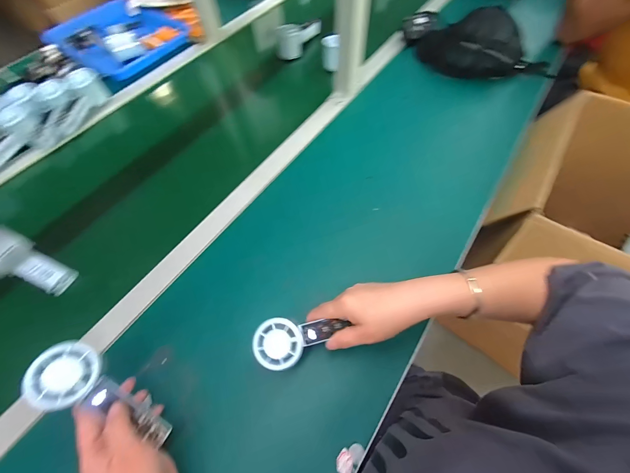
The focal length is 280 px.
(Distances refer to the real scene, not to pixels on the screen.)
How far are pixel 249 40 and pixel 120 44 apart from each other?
19.97 inches

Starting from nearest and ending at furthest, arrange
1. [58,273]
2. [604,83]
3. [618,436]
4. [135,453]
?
[618,436]
[135,453]
[58,273]
[604,83]

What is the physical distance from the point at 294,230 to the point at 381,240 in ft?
0.62

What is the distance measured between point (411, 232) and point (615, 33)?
699 millimetres

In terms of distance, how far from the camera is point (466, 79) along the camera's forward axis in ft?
2.11

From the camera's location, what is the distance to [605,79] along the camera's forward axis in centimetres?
73.5

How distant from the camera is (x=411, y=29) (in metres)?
0.70

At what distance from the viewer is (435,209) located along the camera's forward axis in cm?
55.1

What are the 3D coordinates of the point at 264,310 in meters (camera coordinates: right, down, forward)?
(-0.101, 0.148, 0.553)

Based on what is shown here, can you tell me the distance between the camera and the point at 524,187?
460 mm

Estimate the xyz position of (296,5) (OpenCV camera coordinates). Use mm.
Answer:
(-72, -901, 1081)

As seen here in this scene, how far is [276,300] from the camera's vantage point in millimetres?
569

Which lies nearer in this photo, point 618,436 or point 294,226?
point 618,436

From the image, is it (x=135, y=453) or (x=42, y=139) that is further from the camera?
(x=42, y=139)

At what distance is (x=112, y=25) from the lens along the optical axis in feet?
2.48

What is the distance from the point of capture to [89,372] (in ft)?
0.95

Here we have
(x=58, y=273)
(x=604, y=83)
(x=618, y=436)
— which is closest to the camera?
(x=618, y=436)

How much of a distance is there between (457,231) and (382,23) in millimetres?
842

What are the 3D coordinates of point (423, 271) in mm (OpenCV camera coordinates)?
(214, 69, 545)

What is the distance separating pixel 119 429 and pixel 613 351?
0.44 metres

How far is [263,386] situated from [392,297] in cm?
22.7

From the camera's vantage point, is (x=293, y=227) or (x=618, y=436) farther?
(x=293, y=227)

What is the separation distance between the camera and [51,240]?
47.9 centimetres
